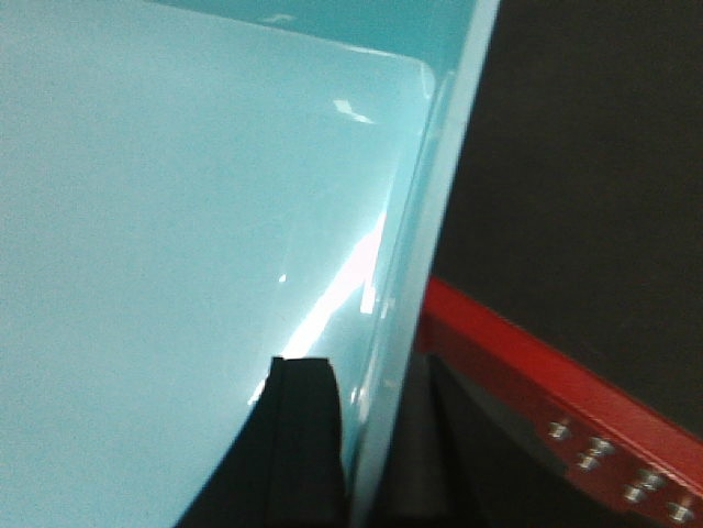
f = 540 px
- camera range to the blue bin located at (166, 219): 19.5 cm.
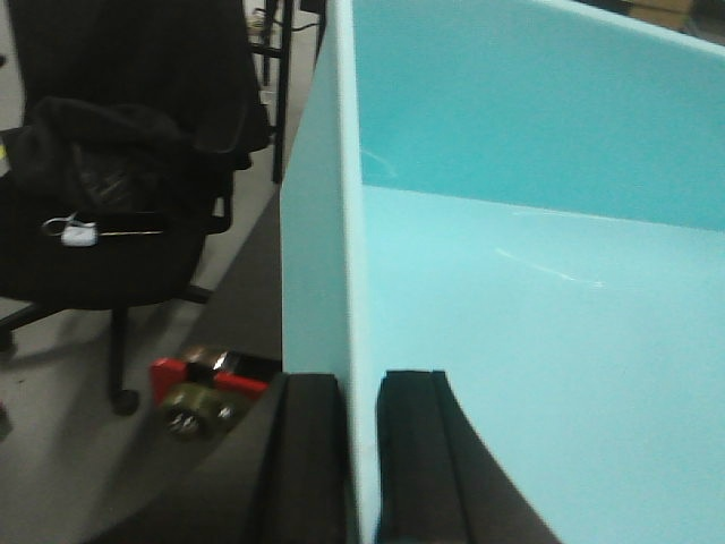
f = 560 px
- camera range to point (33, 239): 121.6 cm.
